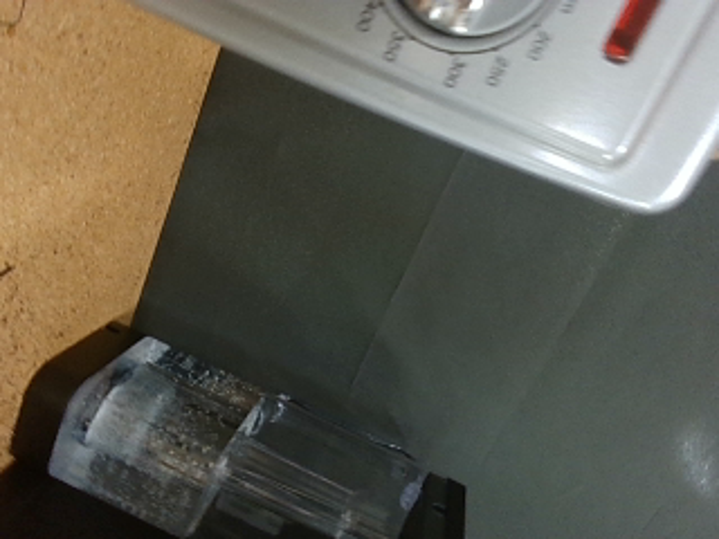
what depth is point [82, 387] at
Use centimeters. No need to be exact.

Somewhere near 47 cm.

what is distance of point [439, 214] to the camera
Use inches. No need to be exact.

The camera is 20 in from point [439, 214].

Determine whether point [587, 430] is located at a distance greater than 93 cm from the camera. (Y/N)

N

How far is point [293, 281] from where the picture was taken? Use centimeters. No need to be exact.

About 55 cm from the camera.

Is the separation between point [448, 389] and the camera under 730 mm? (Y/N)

Y

